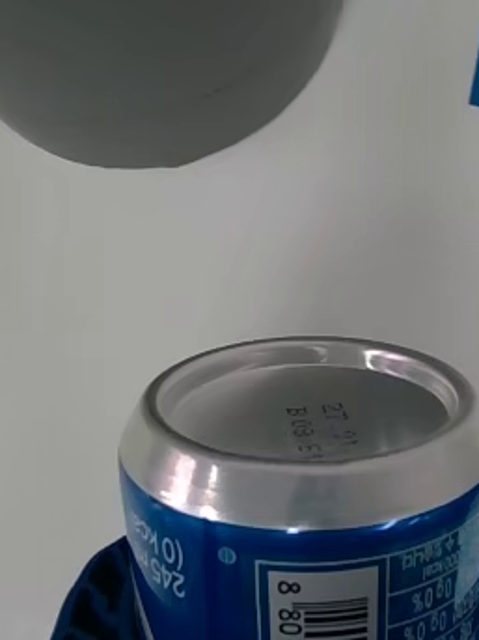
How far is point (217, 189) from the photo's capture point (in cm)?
27.2

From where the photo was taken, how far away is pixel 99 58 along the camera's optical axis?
21.2cm

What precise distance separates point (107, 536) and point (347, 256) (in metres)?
0.124

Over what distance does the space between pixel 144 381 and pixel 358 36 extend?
156 mm

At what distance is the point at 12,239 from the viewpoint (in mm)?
276

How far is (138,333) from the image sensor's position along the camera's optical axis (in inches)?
10.26

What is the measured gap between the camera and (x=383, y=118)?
0.887ft

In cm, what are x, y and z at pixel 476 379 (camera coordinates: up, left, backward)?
(-2.0, -8.0, -24.1)

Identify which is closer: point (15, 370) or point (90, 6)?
point (90, 6)

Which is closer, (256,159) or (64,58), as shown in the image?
(64,58)

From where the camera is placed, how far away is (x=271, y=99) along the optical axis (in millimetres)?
266

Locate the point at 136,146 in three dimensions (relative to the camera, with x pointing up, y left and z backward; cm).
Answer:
(6.2, 3.6, -26.3)

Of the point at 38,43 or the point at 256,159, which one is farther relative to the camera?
the point at 256,159

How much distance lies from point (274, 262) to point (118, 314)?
5.8 centimetres

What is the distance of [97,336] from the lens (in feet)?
0.861

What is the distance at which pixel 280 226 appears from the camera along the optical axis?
264mm

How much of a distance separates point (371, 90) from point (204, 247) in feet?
0.289
